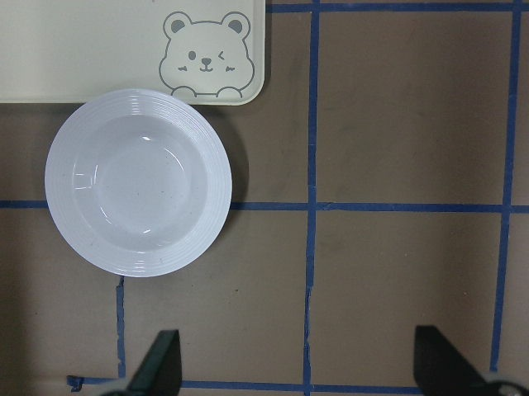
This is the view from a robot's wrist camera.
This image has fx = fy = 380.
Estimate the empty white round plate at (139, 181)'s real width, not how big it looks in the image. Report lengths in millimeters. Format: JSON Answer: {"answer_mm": 223}
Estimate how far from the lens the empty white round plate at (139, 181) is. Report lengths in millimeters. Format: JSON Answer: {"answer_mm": 478}
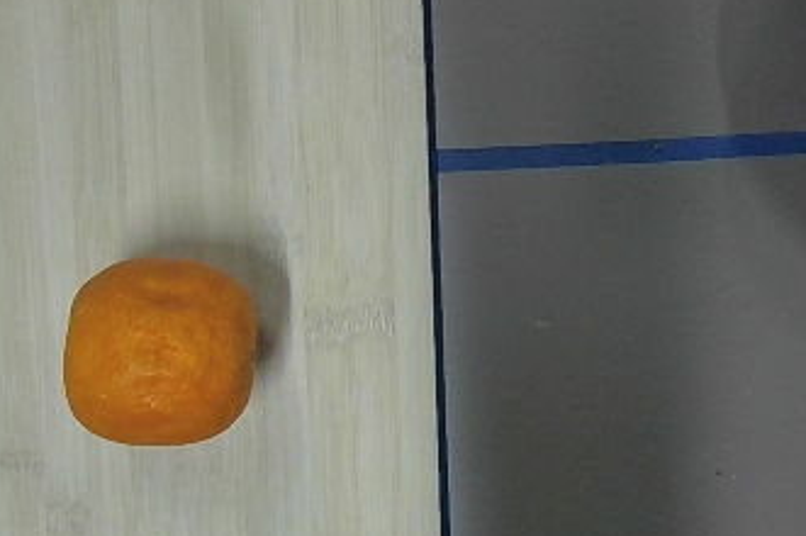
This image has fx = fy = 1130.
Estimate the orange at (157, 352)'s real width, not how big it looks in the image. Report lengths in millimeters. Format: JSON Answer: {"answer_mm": 74}
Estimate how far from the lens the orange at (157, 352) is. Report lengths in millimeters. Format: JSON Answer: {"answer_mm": 427}
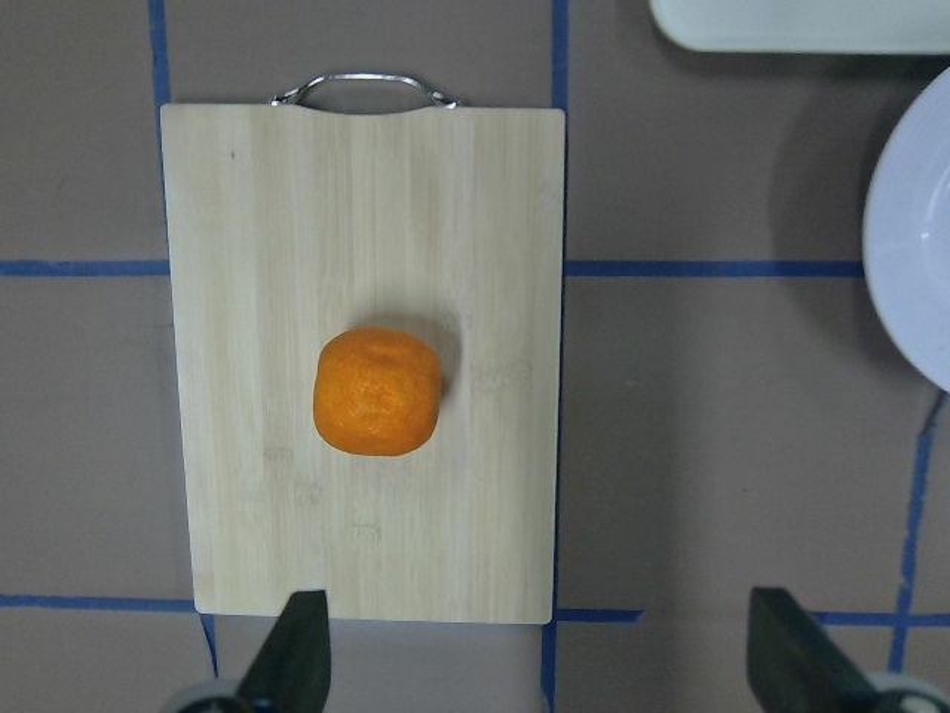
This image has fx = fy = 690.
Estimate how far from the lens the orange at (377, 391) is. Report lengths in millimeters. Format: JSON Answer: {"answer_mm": 350}
